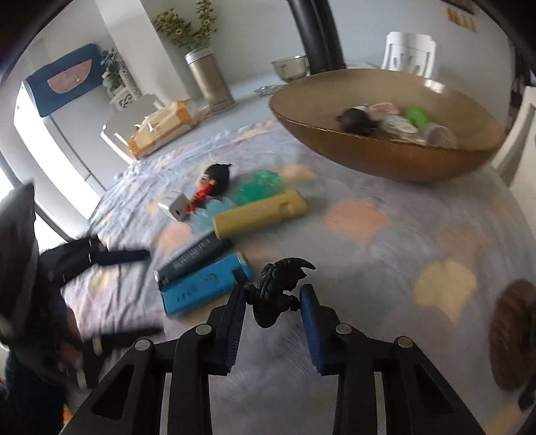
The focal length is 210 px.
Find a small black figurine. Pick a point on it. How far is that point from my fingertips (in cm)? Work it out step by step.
Where the fingertips would meet: at (271, 294), depth: about 12.9 cm
Small black figurine: at (280, 277), depth: about 11.6 cm
Forward = object depth - fingertip depth = 11.6 - 12.9 = -1.3 cm
Right of the fingertips: about 0.5 cm
Down from the fingertips: about -1.4 cm
Straight-line distance = sqrt(forward^2 + right^2 + down^2) = sqrt((-1.3)^2 + 0.5^2 + (-1.4)^2) = 2.0 cm
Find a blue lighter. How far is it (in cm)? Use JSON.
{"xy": [214, 280], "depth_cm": 14.8}
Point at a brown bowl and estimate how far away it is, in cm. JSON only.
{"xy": [308, 104], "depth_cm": 23.2}
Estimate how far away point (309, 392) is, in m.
0.096
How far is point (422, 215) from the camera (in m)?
0.138
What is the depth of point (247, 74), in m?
0.761
